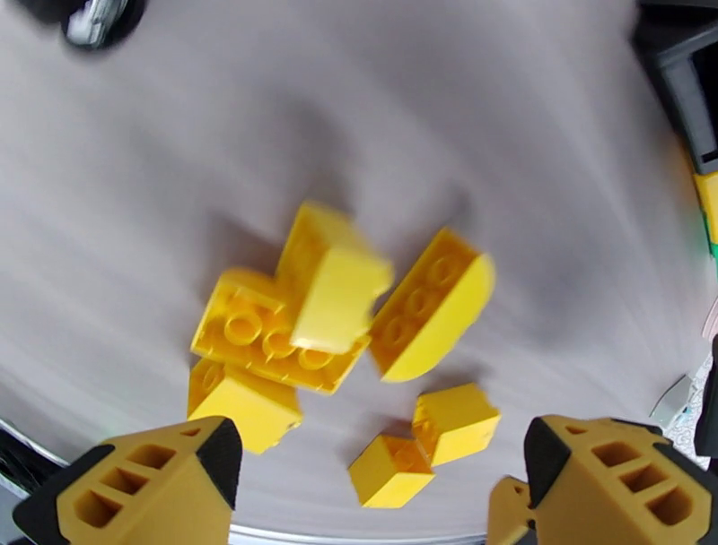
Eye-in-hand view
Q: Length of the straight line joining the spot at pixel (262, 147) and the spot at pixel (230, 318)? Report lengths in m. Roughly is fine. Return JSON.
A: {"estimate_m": 0.06}
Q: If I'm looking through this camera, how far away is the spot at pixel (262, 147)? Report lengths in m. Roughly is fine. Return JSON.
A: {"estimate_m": 0.13}
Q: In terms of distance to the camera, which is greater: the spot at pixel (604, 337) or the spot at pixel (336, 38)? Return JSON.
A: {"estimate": "spot at pixel (604, 337)"}
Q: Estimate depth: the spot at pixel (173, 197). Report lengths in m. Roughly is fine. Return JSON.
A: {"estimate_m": 0.12}
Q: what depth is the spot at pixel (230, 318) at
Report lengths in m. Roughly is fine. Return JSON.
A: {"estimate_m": 0.13}
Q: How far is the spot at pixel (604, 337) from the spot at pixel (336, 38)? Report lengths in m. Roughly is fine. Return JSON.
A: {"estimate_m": 0.29}
